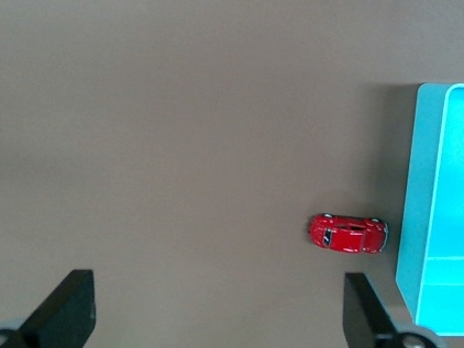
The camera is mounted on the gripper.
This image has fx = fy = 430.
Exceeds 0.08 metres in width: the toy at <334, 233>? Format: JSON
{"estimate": false}
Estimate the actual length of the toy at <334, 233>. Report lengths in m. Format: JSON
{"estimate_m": 0.111}
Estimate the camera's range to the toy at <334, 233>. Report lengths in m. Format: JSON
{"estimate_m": 0.578}
